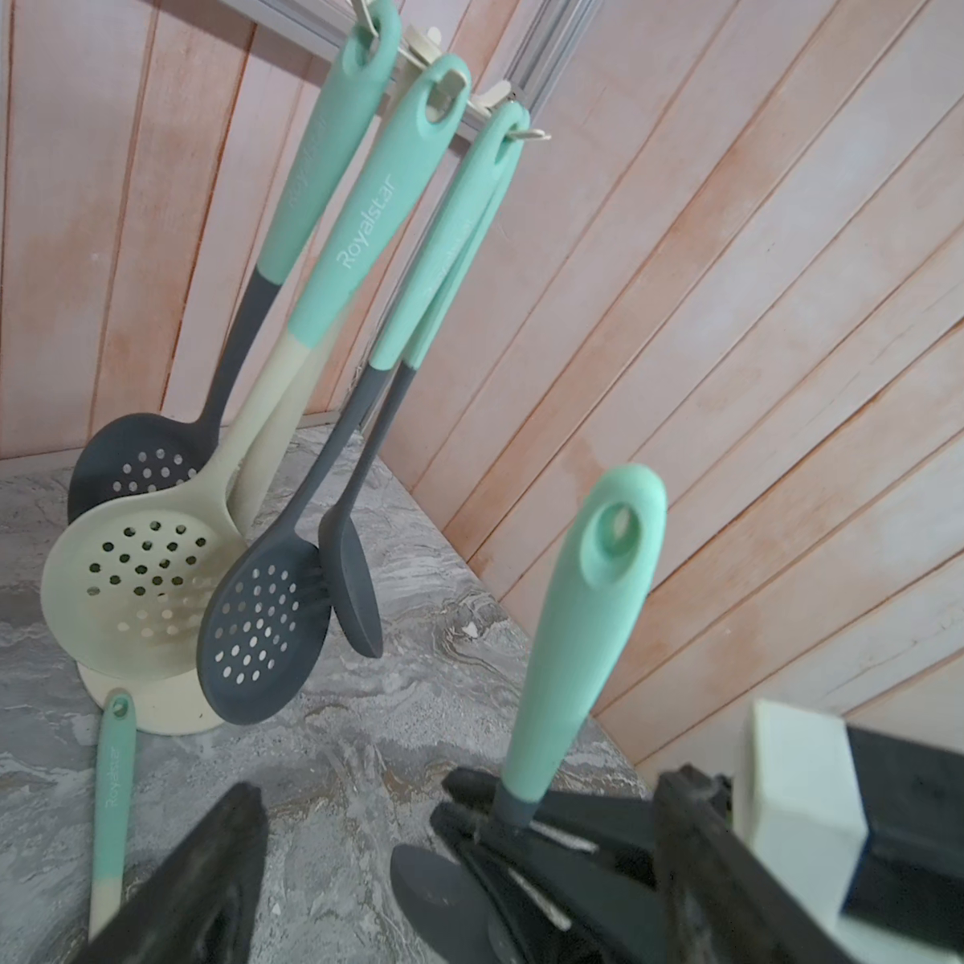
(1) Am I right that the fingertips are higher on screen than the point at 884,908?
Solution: yes
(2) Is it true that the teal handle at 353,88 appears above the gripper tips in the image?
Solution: yes
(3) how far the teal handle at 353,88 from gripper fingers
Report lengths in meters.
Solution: 0.201
